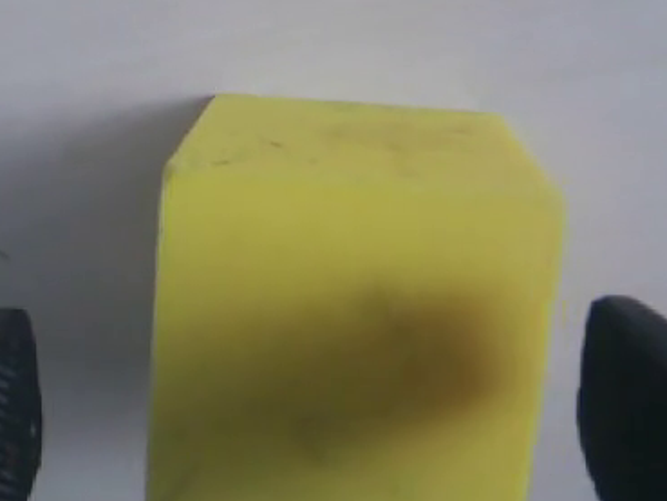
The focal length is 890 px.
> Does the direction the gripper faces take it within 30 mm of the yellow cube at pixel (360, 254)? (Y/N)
Y
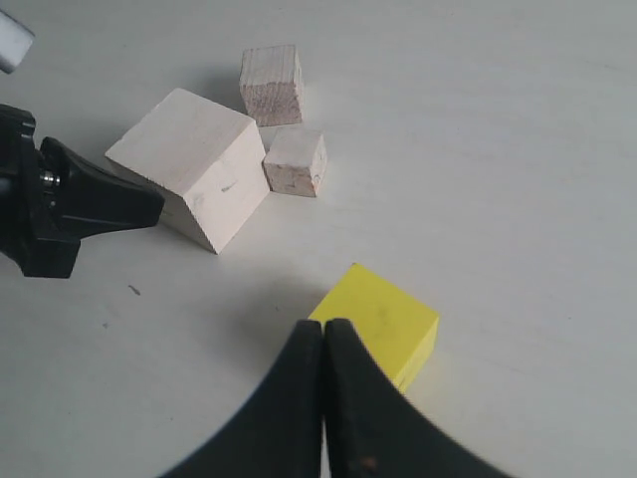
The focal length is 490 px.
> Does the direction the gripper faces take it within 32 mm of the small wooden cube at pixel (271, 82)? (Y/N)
N
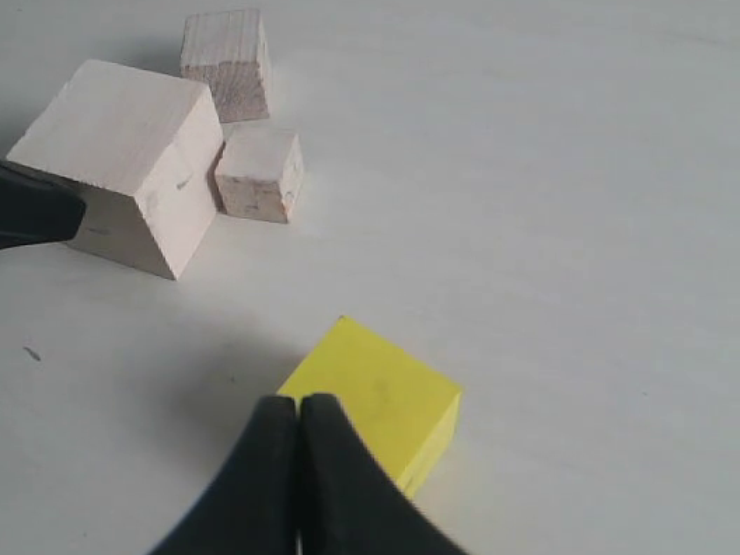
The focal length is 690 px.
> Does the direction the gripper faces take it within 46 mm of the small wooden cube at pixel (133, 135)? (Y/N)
N
